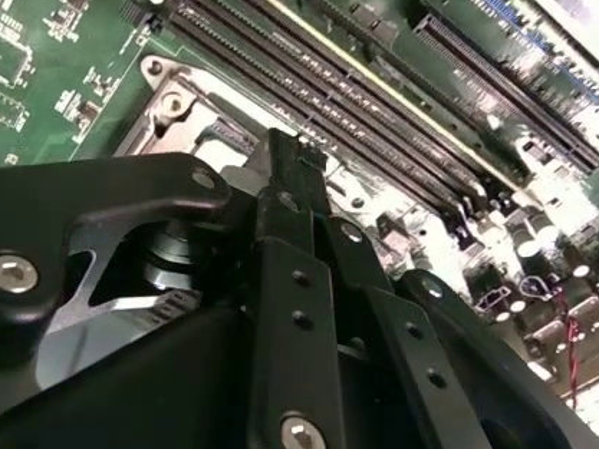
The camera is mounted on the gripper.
Question: What depth would a depth sensor at the camera report for pixel (99,446)? [centimeters]
Answer: 6.0 centimetres

Question: Give me the depth of pixel (260,142). [centimeters]
Answer: 15.1 centimetres

Question: Checking: how far is pixel (260,142) from pixel (81,194)? [centimeters]
Answer: 6.9 centimetres

Question: How far away from the viewer does pixel (420,10) sit? [centimeters]
Answer: 17.8 centimetres

